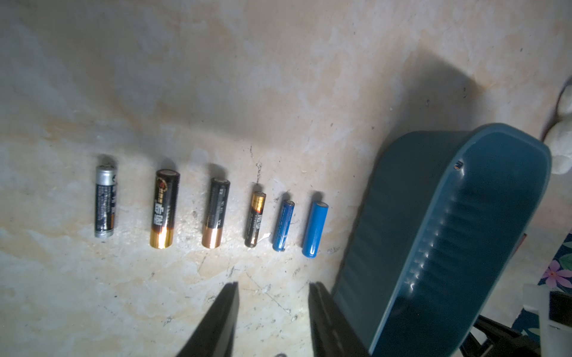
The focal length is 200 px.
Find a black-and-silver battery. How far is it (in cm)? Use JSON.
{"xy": [106, 172], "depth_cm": 11.6}
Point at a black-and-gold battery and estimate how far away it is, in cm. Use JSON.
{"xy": [167, 177], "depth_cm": 12.4}
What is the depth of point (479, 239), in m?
0.227
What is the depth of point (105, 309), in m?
0.146
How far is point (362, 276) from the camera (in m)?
0.180
